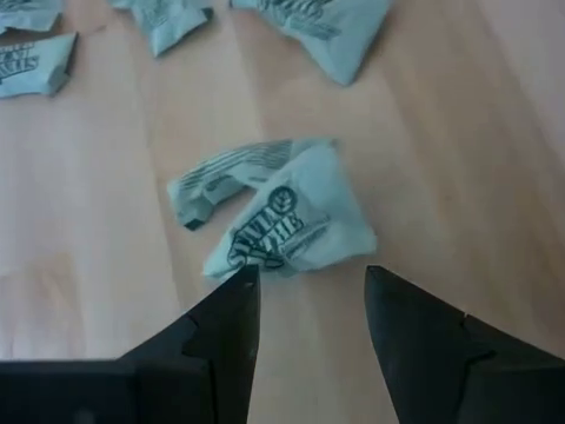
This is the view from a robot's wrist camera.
Prompt: between the point at (61, 344) and the point at (47, 27) which is further from camera
Response: point at (47, 27)

Prompt: Compute the depth of the point at (505, 399) in camera coordinates. Give it in mm. Just the number.
Response: 50

Prompt: does the point at (413, 143) sit further than 300 mm away from the lens
Response: No.

Prompt: Quick one: depth of the point at (469, 63) (mm)? Just the number.
Response: 114

Prompt: The point at (203, 296) is how far from the camera (mm)? Just the number.
Response: 129

